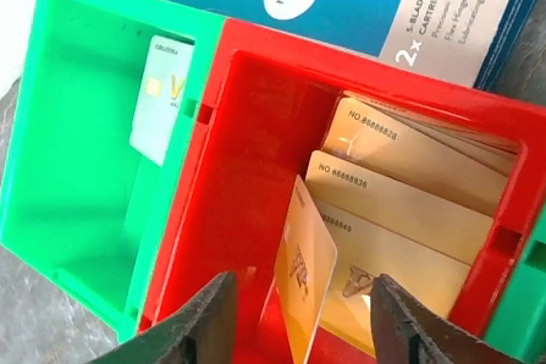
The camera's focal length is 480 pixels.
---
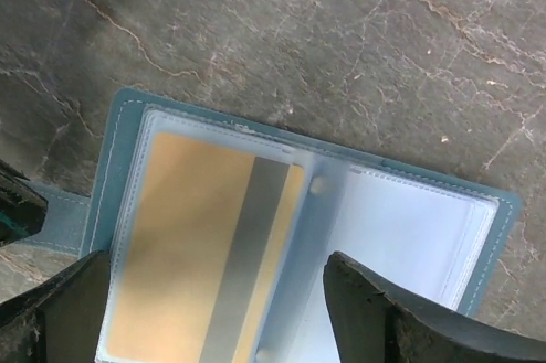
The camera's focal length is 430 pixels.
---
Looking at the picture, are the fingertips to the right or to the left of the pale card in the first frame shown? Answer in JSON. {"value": "right"}
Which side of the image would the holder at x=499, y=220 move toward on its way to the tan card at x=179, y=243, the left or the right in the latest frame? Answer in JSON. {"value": "left"}
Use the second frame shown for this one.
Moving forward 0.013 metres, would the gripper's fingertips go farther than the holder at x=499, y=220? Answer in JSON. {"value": false}
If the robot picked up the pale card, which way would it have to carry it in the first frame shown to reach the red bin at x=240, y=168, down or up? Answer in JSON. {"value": "down"}
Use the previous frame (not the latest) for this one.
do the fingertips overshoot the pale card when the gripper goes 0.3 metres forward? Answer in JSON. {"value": true}
